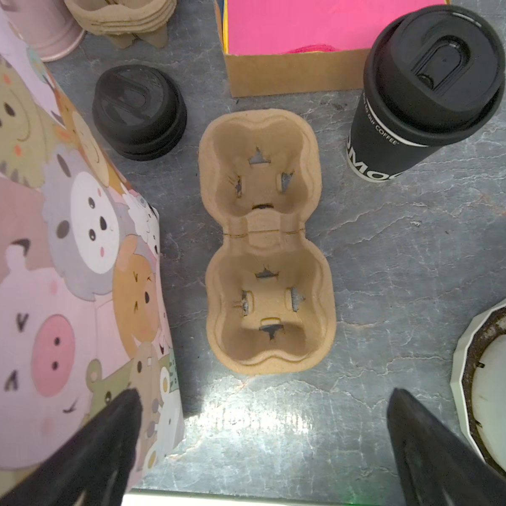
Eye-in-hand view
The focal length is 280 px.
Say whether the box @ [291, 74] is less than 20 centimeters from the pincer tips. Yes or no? No
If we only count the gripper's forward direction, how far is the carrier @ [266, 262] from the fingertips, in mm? Roughly 161 millimeters
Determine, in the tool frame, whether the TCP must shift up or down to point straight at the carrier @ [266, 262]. Down
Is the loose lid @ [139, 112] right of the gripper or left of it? Left
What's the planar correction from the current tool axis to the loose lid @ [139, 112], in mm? Left by 120 millimeters, then up by 73 millimeters
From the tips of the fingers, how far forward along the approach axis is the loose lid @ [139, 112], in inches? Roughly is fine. Roughly 9 inches
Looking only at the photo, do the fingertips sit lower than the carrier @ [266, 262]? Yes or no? Yes
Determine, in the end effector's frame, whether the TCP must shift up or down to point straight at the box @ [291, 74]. Up
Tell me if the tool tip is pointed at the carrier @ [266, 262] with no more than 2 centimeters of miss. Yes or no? No
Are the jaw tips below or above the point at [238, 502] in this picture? Above
